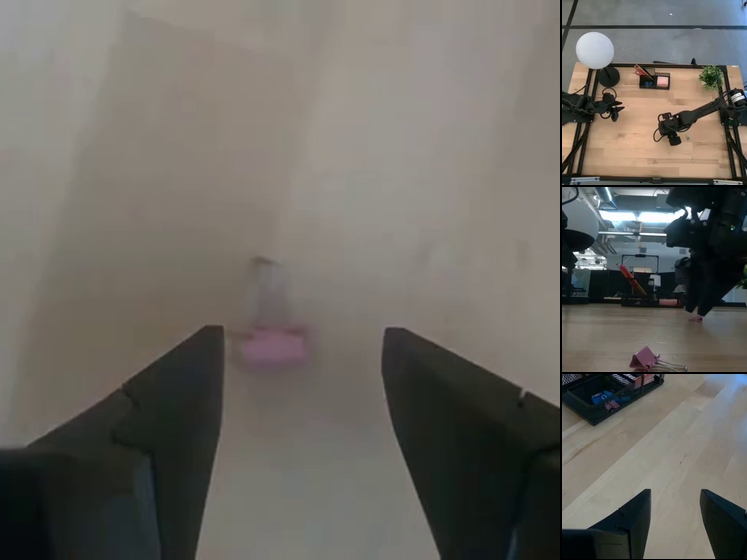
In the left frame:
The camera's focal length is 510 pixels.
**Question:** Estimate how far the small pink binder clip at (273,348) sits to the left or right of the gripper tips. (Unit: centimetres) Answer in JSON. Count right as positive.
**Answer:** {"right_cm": -0.7}

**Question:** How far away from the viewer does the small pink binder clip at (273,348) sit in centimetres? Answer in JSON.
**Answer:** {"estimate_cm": 11.7}

